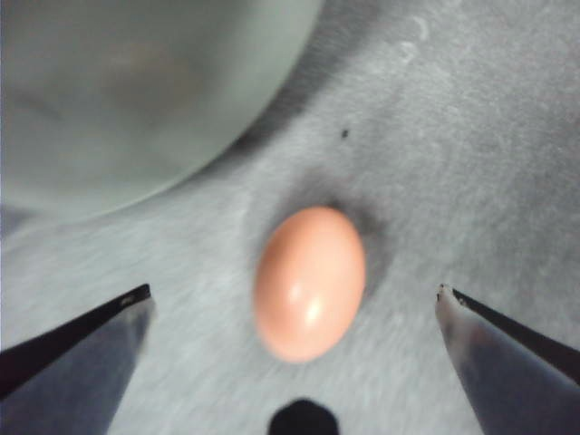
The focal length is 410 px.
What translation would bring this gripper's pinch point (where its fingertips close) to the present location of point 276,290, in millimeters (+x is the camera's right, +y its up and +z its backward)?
(-8, -3, -22)

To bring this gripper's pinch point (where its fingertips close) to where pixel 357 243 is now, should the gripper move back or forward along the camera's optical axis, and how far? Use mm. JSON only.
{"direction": "forward", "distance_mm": 26}

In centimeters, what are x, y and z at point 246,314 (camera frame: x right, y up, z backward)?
(-2.3, -4.5, -18.8)

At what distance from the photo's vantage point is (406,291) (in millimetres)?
180

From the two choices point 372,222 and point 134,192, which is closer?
point 134,192

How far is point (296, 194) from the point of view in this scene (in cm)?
19.0

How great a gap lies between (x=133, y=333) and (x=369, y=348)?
105mm

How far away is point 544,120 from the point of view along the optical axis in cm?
18.0

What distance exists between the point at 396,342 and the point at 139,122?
13.6 cm

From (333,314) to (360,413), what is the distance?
5.7 cm

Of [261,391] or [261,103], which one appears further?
[261,391]

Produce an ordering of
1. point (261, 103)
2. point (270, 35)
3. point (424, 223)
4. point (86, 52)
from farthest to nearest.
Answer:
point (424, 223) → point (261, 103) → point (270, 35) → point (86, 52)

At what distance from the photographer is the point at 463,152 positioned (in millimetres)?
183

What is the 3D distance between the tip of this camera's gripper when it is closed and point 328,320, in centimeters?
2.5

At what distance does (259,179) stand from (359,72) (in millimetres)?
69

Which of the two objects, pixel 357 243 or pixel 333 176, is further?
pixel 333 176

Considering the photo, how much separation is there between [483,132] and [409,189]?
41 millimetres

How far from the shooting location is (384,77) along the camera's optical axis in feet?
0.624

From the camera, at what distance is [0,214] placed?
207 millimetres

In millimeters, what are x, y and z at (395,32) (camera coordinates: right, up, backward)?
(46, 86, -192)

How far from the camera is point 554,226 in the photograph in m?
0.176

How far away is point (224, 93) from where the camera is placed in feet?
0.434

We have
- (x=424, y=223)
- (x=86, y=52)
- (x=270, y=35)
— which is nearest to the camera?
(x=86, y=52)

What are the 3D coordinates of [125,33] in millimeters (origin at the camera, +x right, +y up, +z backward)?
(-39, 41, -93)

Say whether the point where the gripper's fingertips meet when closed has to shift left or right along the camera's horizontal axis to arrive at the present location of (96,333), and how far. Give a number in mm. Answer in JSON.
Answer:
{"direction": "left", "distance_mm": 47}

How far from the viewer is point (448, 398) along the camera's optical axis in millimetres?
174

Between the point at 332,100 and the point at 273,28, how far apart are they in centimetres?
6.7
